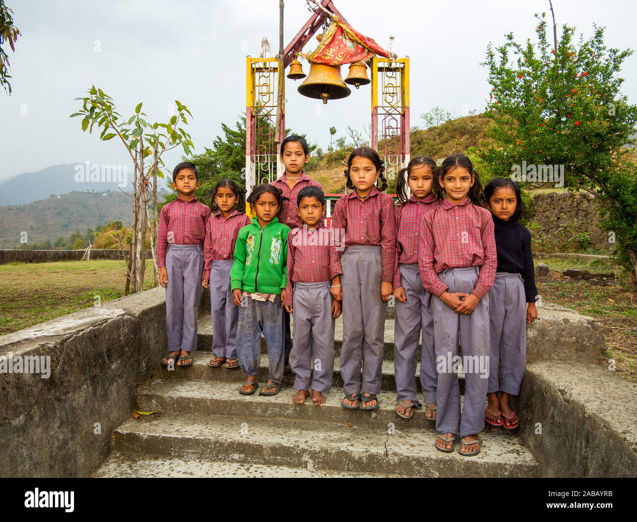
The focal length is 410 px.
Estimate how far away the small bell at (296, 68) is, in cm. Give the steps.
Endpoints: (295, 56), (295, 80)
Physical size ≈ 35.1 cm
Size in the image = 80 − 56 = 24 px
Distance = focal length × physical size ÷ size in the image = 410 × 35.1 ÷ 24 = 599.6 cm
